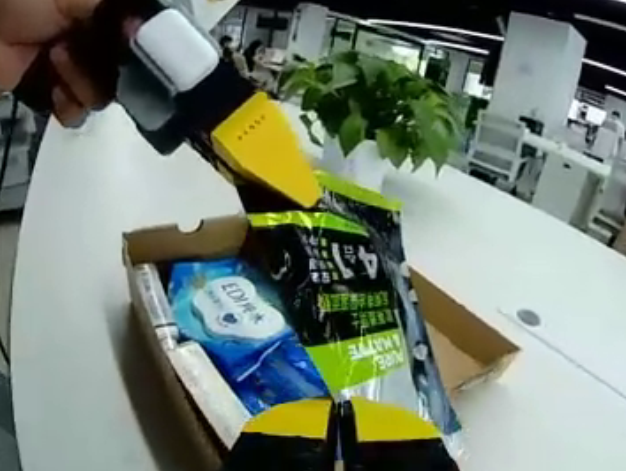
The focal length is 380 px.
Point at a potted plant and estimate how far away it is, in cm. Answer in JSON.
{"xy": [384, 115], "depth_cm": 67.0}
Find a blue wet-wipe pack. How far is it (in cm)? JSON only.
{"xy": [227, 307], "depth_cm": 34.9}
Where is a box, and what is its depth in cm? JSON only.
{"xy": [474, 355], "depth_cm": 36.6}
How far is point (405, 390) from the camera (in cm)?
13.9
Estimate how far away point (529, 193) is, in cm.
316.5
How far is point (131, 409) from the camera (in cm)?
24.7
